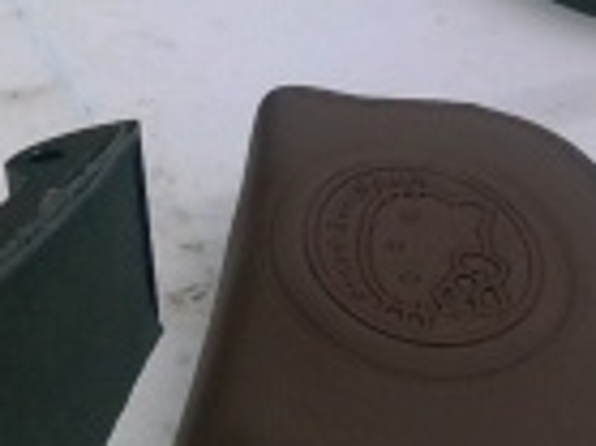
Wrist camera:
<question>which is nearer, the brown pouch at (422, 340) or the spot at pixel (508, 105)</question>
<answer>the brown pouch at (422, 340)</answer>
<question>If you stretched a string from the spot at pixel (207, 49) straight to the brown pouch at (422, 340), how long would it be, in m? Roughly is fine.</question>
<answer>0.17 metres</answer>
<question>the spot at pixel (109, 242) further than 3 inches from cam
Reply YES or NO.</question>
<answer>YES</answer>
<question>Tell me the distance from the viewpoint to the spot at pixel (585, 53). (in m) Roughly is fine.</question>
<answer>0.31 metres</answer>
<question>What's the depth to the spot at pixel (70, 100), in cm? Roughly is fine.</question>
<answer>28 centimetres</answer>
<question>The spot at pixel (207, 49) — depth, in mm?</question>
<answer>308 millimetres</answer>
